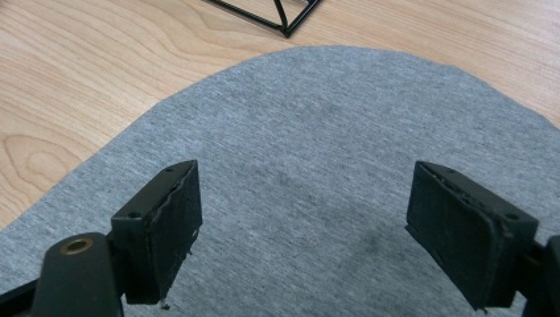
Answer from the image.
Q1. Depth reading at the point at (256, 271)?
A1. 11.7 cm

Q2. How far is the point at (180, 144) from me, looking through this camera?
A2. 13.9 cm

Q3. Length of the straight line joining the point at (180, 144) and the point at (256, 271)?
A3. 6.9 cm

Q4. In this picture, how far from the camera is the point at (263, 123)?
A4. 14.5 cm

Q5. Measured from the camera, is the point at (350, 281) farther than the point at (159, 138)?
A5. no

